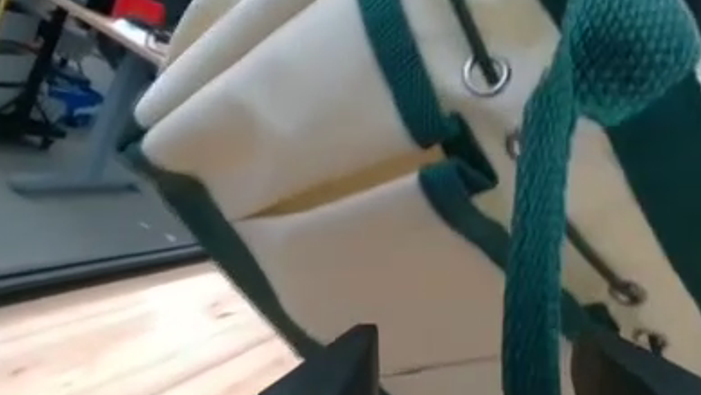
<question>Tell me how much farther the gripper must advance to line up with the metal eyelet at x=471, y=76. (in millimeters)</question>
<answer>about 34 millimeters</answer>
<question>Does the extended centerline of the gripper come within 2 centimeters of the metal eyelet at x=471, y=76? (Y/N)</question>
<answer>N</answer>
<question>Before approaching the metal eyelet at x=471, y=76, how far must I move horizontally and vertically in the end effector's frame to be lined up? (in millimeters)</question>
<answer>1 millimeter to the left, then 48 millimeters up</answer>
